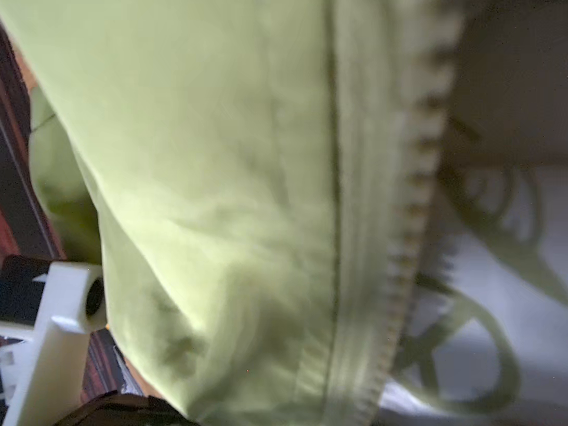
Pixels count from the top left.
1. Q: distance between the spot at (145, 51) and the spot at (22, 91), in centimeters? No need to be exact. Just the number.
56
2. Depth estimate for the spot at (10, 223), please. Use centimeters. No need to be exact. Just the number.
48
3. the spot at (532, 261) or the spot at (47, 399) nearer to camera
spot at (532, 261)
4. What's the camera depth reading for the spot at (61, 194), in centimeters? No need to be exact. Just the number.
17
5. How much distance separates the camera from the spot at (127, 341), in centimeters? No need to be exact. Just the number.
12
